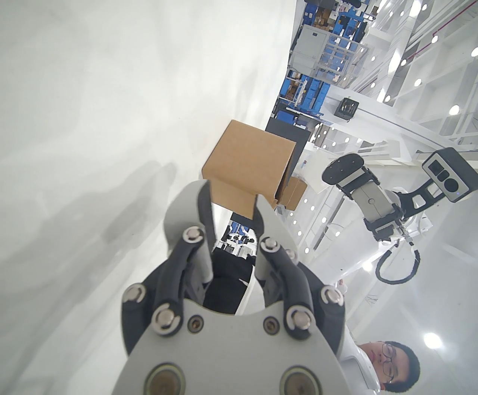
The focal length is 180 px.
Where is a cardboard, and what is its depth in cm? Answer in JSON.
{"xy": [249, 162], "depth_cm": 18.1}
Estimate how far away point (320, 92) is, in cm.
653.8
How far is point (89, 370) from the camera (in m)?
0.117
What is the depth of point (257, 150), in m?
0.188
